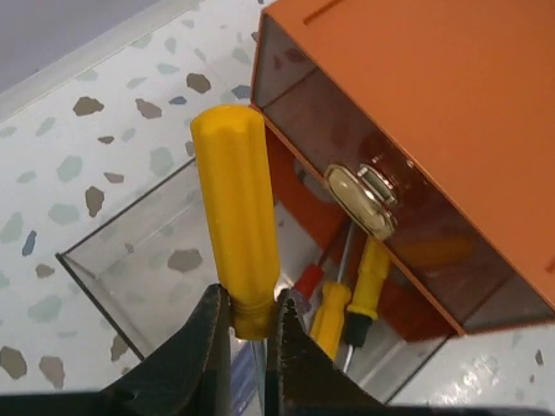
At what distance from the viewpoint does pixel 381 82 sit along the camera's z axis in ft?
0.625

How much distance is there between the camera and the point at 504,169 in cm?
18.5

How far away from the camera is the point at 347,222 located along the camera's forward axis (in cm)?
32.1

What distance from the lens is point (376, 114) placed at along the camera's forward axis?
0.185 m

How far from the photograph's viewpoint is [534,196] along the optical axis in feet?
0.600

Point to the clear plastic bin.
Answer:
(124,252)

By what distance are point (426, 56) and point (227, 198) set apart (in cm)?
12.2

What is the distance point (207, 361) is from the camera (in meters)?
0.088

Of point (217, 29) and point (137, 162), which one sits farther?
point (217, 29)

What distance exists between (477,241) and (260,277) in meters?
0.091

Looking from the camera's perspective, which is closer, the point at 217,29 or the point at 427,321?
the point at 427,321

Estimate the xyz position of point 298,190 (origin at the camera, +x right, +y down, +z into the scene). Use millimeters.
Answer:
(14, -12, 327)

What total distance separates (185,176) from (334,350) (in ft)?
0.482

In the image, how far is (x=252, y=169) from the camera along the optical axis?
0.119m

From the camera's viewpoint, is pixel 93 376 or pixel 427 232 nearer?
pixel 427 232

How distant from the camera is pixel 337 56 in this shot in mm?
192

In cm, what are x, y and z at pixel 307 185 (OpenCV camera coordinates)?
(2.0, -1.5, 32.8)

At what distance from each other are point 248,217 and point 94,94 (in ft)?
0.836

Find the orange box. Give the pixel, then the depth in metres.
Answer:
(498, 80), 0.200 metres

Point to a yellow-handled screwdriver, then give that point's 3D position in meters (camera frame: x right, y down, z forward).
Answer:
(234, 211), at (-0.011, 0.001, 0.123)
